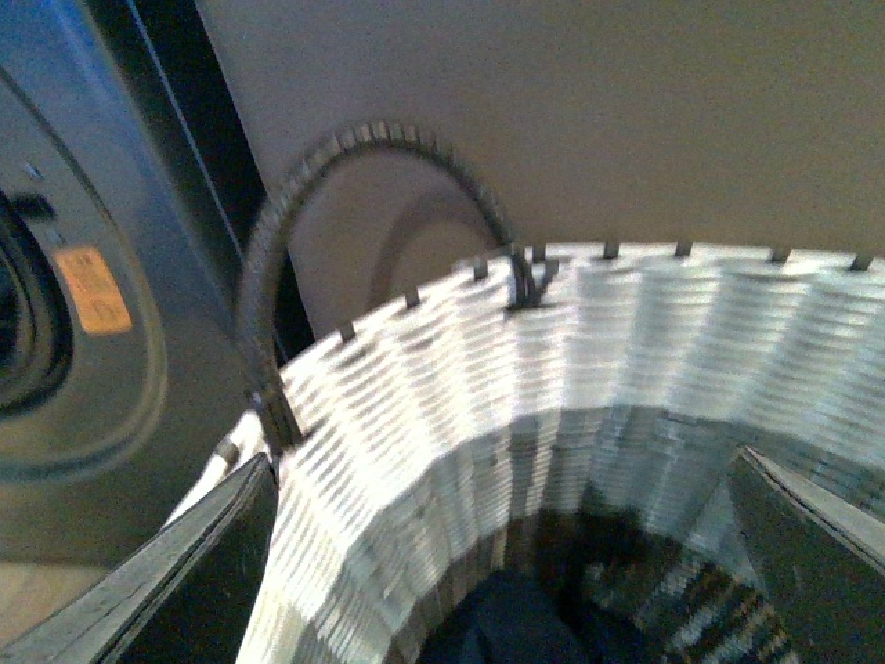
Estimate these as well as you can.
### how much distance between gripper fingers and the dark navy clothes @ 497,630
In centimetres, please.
35.6 cm in a straight line.

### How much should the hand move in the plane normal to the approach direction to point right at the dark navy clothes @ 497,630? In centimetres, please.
Move the gripper 3.1 cm right and 31.5 cm down.

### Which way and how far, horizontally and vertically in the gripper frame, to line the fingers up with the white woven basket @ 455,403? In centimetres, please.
Move 0.2 cm left and 11.4 cm down.

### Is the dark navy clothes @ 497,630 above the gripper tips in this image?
No.

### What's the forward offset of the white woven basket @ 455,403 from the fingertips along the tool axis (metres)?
Still 0.170 m.

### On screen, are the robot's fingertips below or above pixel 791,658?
In the camera image, the robot's fingertips are above pixel 791,658.

